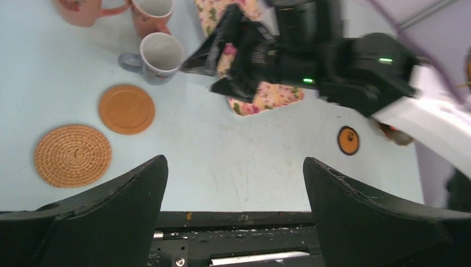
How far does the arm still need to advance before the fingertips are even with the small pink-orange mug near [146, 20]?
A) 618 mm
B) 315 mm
B) 315 mm
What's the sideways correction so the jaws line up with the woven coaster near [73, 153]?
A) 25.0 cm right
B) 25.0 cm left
B) 25.0 cm left
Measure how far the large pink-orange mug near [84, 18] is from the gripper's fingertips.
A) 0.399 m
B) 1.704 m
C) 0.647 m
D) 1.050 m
A) 0.399 m
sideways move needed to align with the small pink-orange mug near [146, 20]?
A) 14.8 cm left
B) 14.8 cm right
A) 14.8 cm left
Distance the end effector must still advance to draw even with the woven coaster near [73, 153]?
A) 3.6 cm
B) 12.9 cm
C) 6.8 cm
B) 12.9 cm
